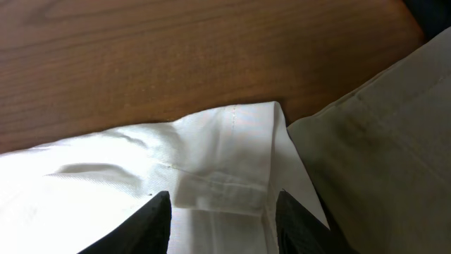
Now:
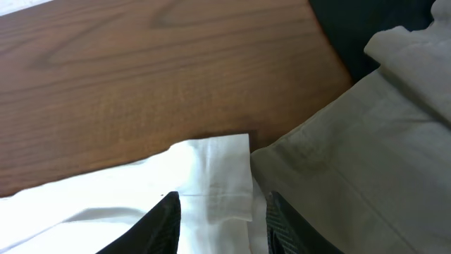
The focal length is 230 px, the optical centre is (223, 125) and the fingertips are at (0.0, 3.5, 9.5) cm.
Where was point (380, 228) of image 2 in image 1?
out of view
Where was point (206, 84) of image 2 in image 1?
[231, 40]
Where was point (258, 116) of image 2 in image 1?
[298, 78]
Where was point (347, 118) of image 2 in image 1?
[420, 82]
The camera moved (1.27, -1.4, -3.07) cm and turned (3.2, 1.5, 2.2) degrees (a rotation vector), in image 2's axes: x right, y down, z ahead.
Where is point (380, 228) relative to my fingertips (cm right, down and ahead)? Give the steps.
Same point in image 1: out of view, so can't triangulate
Depth ~ 11.1 cm
Right of the camera = (x - centre x) * depth / focal length = (380 - 223) * 11.1 / 230 = 7.6 cm
Down from the camera = (y - centre y) * depth / focal length = (228 - 125) * 11.1 / 230 = 5.0 cm
Offset = (right, down, depth) - fingertips = (7.6, 5.0, 11.1) - (0.0, 3.5, 9.5) = (7.6, 1.5, 1.6) cm
Between the fingers? no
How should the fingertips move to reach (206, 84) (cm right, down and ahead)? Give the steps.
Same point in image 1: (231, 40)
Lens distortion: small
Without the rotation = (231, 40) rotated by (-3.2, -1.5, -2.2) degrees = (222, 54)
Shift in y = 54 - 84 = -30 px
Pixels from centre = 54 - 125 = -71 px
Depth = (focal length * move down - pixels from centre * move ahead) / shift = (230 * (-1.4) - (-71) * (-3.07)) / (-30) = (-322 - 217.97) / (-30) = -539.97 / (-30) = 18.0 cm
Right of the camera = (x - centre x) * depth / focal length = (206 - 223) * 18.0 / 230 = -1.3 cm
Down from the camera = (y - centre y) * depth / focal length = (84 - 125) * 18.0 / 230 = -3.2 cm
Offset = (right, down, depth) - fingertips = (-1.3, -3.2, 18.0) - (0.0, 3.5, 9.5) = (-1.3, -6.7, 8.5) cm
Between the fingers? no
